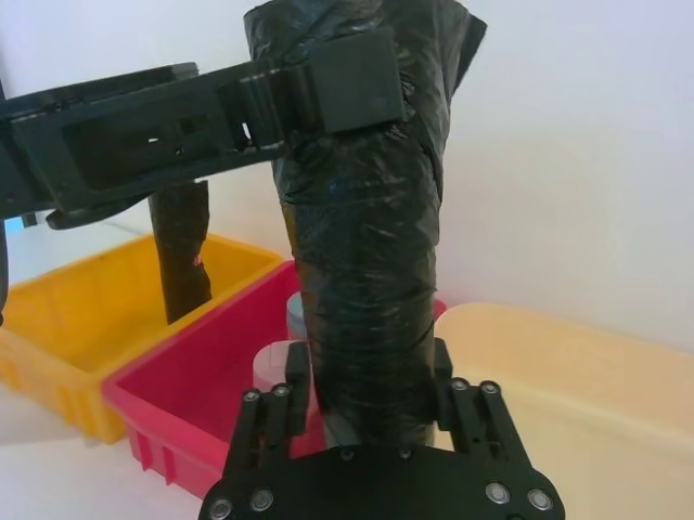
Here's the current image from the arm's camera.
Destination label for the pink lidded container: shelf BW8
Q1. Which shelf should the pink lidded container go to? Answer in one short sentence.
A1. It should go to shelf BW8.

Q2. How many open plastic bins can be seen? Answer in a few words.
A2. Three bins

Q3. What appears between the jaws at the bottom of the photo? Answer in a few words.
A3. Something wrapped in black plastic

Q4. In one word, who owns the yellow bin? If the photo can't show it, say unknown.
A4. Unknown

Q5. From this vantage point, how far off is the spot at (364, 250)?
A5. 11.5 centimetres.

